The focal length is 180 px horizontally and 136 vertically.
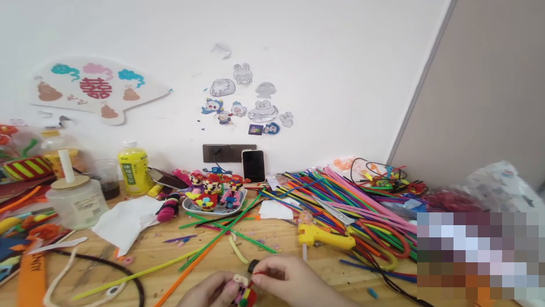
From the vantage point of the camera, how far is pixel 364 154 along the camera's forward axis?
0.718 m

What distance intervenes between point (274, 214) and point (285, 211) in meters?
0.033

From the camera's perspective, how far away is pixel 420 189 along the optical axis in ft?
1.881

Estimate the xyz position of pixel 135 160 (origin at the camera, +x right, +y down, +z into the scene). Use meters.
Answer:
(-0.361, 0.022, 0.486)

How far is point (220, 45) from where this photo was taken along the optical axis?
17.31 inches

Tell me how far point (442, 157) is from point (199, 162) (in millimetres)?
832

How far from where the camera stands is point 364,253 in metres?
0.385

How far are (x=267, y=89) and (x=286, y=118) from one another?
0.129m

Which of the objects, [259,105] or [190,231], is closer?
[190,231]

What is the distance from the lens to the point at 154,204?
49.0 centimetres

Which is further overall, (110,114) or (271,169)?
(271,169)

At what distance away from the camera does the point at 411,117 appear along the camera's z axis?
638mm

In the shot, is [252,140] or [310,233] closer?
[310,233]

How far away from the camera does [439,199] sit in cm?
51.1

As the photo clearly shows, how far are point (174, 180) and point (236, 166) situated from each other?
0.649 ft

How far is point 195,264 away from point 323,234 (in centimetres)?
24.7

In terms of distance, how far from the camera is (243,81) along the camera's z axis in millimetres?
493

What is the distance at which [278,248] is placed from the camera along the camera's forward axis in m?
0.399

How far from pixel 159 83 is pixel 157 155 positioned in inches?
11.23

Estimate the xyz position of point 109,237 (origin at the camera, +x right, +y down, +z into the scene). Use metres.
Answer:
(-0.311, 0.209, 0.372)

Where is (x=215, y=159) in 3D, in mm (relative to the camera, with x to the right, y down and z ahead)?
(-185, 22, 603)
